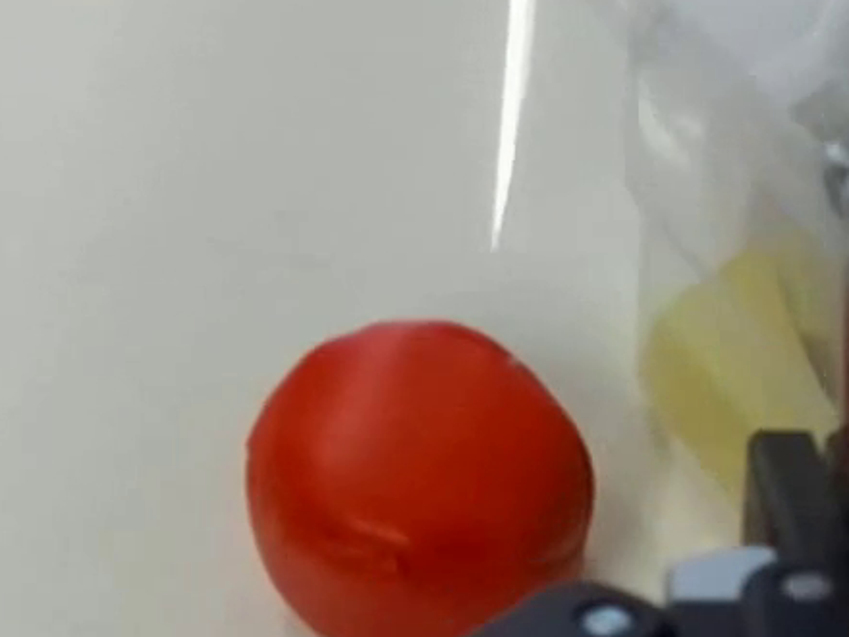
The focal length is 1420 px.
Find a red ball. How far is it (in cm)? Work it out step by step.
Position in the image: (419, 485)
Endpoints: (265, 563), (557, 398)
Apparent size = sqrt((557 - 265)^2 + (563 - 398)^2) = 335 px
Real size: about 5.4 cm
Depth = focal length * real size / apparent size = 1420 * 5.4 / 335 = 22.9 cm
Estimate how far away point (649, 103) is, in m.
0.31
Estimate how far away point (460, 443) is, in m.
0.22
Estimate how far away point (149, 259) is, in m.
0.28
